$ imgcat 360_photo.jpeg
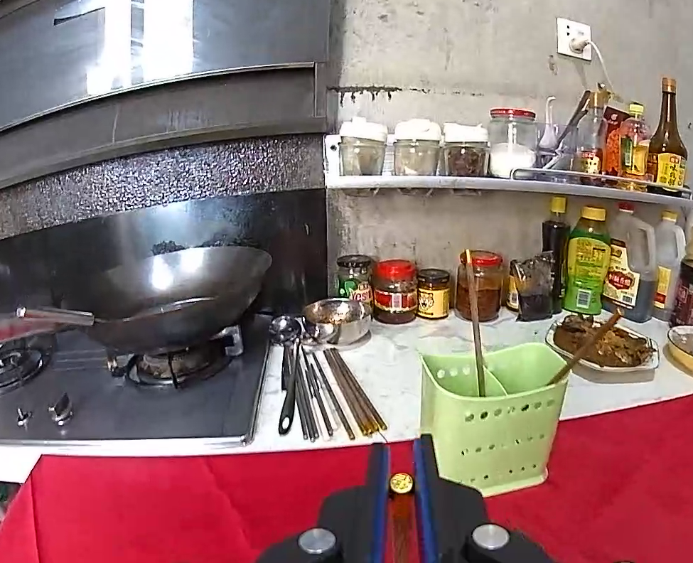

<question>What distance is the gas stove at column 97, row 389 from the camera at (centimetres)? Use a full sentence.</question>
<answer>The camera is separated from the gas stove at column 97, row 389 by 62 cm.</answer>
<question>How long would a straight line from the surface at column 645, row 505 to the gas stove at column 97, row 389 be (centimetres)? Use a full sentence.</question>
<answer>The distance from the surface at column 645, row 505 to the gas stove at column 97, row 389 is 79 cm.</answer>
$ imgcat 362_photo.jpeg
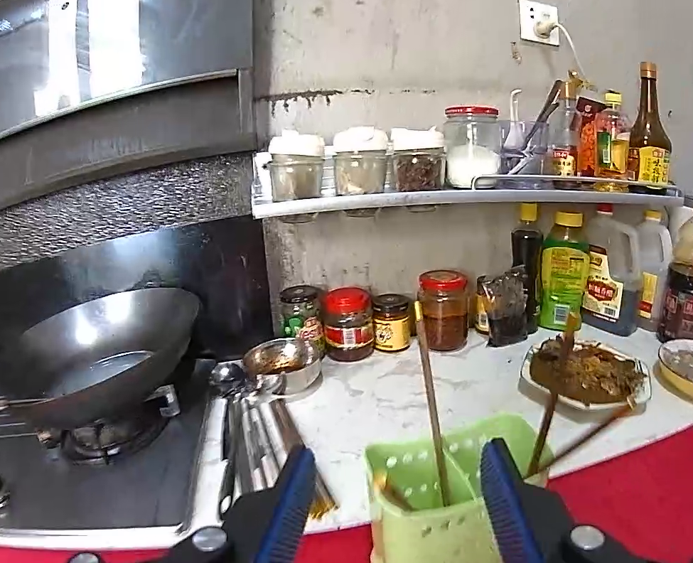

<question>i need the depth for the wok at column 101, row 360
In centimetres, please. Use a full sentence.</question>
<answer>The distance from the camera to the wok at column 101, row 360 is 65 cm.</answer>
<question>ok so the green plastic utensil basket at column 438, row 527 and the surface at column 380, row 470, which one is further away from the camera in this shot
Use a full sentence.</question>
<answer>Of the pair the green plastic utensil basket at column 438, row 527 and the surface at column 380, row 470, the one farther out is the surface at column 380, row 470.</answer>
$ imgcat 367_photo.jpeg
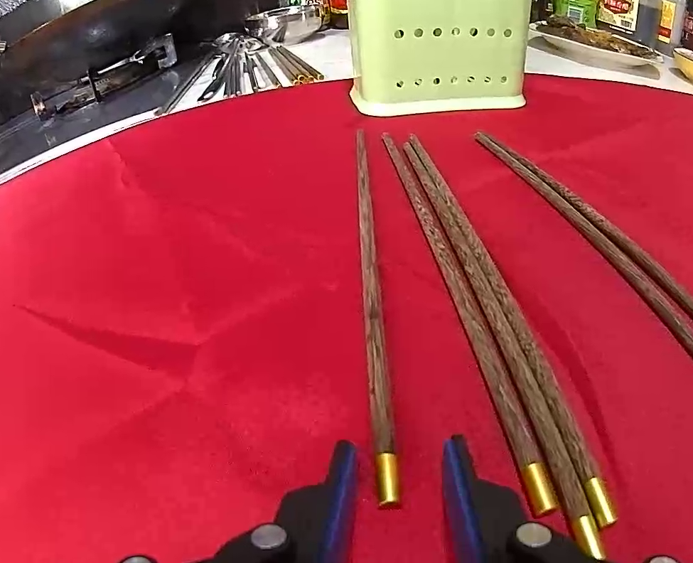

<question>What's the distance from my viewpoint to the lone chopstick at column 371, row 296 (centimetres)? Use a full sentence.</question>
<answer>The range from the camera to the lone chopstick at column 371, row 296 is 17 cm.</answer>
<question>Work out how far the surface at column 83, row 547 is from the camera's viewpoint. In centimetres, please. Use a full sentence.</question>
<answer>The camera is separated from the surface at column 83, row 547 by 11 cm.</answer>
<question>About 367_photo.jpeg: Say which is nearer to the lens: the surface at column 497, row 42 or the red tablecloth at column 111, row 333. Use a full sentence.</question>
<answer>Of the surface at column 497, row 42 and the red tablecloth at column 111, row 333, the lower depth value goes to the red tablecloth at column 111, row 333.</answer>
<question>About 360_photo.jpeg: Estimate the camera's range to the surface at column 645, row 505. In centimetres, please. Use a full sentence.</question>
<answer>The surface at column 645, row 505 has a depth from the camera of 34 cm.</answer>
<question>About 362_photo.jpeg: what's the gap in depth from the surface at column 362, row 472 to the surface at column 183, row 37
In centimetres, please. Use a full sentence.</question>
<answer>Measured from the camera, the surface at column 183, row 37 sits behind the surface at column 362, row 472 by 9 cm.</answer>
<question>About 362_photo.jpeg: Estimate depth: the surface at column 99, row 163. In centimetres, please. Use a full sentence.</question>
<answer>The distance between the lens and the surface at column 99, row 163 is 62 cm.</answer>
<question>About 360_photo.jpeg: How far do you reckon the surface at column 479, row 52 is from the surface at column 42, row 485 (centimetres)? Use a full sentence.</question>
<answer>A straight line from the surface at column 479, row 52 to the surface at column 42, row 485 would be 102 cm long.</answer>
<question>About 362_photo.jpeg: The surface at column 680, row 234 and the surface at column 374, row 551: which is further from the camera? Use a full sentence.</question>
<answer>In terms of distance to the camera, between the surface at column 680, row 234 and the surface at column 374, row 551 the larger belongs to the surface at column 680, row 234.</answer>
